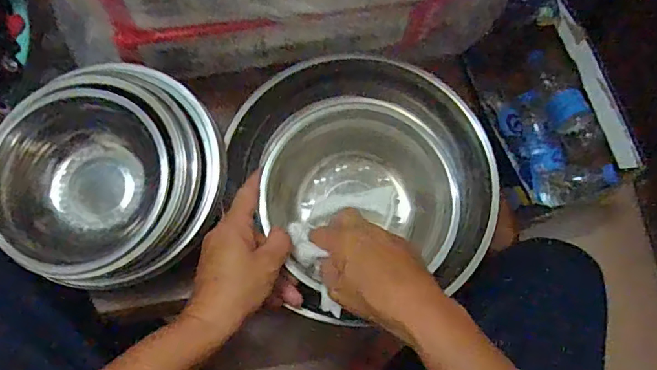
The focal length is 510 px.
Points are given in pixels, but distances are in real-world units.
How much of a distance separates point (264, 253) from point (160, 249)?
0.096 m

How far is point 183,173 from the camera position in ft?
1.354

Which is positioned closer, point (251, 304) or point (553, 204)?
point (251, 304)

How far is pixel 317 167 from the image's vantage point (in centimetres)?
49.8

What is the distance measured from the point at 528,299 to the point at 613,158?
16.37 inches

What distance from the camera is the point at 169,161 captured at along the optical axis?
1.341ft

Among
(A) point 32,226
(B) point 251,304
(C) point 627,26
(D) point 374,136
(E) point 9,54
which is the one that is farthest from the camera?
(C) point 627,26

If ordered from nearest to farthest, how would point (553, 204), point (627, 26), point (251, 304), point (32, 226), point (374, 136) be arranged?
point (251, 304), point (32, 226), point (374, 136), point (627, 26), point (553, 204)

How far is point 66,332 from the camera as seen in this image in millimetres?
442

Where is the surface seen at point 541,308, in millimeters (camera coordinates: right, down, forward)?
(195, 113, 467)

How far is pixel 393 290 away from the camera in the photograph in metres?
0.355

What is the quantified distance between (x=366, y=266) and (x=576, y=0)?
645mm

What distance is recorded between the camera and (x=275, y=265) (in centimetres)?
39.4

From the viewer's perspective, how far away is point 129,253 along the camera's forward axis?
402mm

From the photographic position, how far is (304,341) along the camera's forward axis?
0.877 meters

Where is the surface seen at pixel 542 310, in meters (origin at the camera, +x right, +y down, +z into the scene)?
(0.196, 0.115, 0.467)

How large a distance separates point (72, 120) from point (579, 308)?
0.479m

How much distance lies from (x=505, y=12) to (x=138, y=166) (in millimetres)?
661

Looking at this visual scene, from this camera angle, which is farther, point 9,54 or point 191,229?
point 9,54

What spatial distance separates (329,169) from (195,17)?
187 millimetres

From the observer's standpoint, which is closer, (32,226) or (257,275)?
(257,275)

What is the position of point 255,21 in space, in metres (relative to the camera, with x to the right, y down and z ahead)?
(-0.069, -0.154, 0.482)

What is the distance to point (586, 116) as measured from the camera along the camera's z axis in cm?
81.1
